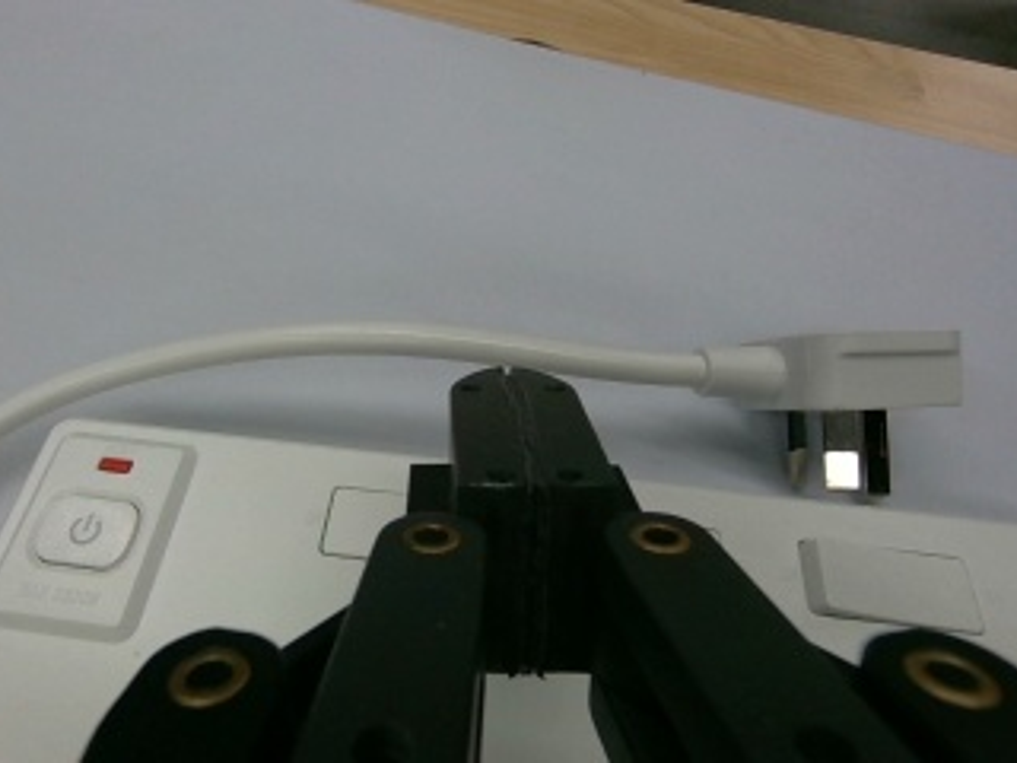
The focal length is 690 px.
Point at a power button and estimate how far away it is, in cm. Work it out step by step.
Location: (84, 532)
Edge pixels: (81, 568), (92, 496)
Span in pixels = √((92 − 81)² + (568 − 496)²) = 73 px
True span ≈ 1.4 cm
Depth = focal length × true span ÷ span in pixels = 690 × 1.4 ÷ 73 = 13.2 cm
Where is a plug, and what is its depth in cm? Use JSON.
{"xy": [846, 373], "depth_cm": 13.9}
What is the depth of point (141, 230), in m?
0.210
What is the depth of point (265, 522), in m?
0.130
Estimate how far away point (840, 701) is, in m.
0.050
